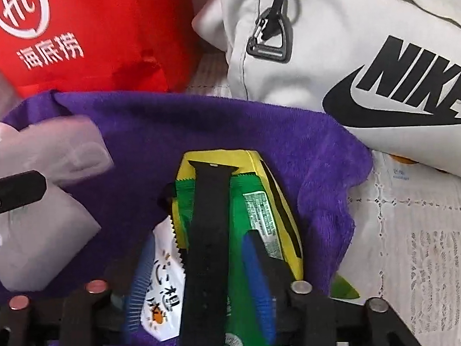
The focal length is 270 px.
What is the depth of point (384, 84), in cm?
13.4
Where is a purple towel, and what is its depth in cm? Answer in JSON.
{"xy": [193, 122], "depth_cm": 21.6}
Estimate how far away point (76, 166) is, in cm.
18.0
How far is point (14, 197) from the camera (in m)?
0.121
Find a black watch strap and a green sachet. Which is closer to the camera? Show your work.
Black watch strap: at (206, 264), depth ≈ 12.3 cm
Green sachet: at (241, 216), depth ≈ 14.7 cm
Compare the depths: 12.3 < 14.7
Closer to the camera: black watch strap
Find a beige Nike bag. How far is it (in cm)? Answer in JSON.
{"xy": [366, 40], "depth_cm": 12.6}
